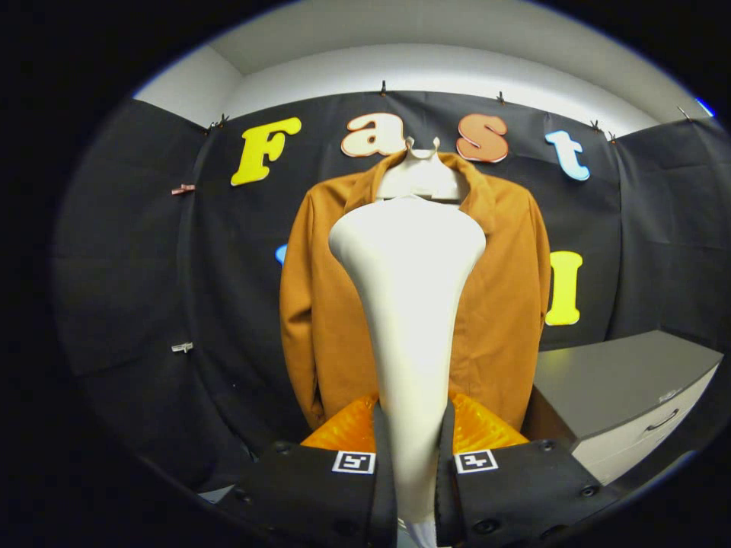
Q: Distance between the surface at [466, 438] and the grey-topped desk at [608, 381] please
Use inches.
A: 15.8 inches
Q: Is the camera closer to the grey-topped desk at [608, 381] than to the surface at [276, 187]?
A: Yes
Q: I want the one farther from the camera, the black cloth wall at [228, 288] or the garment steamer at [411, 304].
A: The black cloth wall
Q: Work out which of the brown jacket at [509, 304] and the small square black-and-white marker at [352, 463] is closer to the camera.
A: The small square black-and-white marker
Q: Please tell me the depth of the surface at [397, 164] as seen from the camera. Use inches.
A: 15.3 inches
